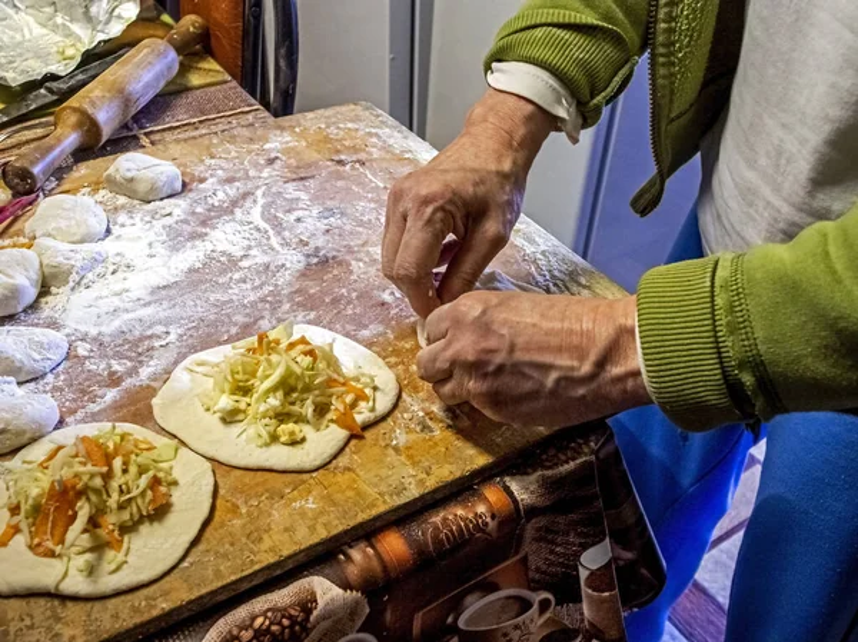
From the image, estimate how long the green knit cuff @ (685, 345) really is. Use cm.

Best guess, 8.3 centimeters.

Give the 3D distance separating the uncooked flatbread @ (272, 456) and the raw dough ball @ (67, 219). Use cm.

Just about 27.5 centimeters.

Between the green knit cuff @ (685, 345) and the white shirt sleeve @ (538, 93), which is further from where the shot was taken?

I'd go with the white shirt sleeve.

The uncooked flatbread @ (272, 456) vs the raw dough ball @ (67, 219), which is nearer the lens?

The uncooked flatbread.

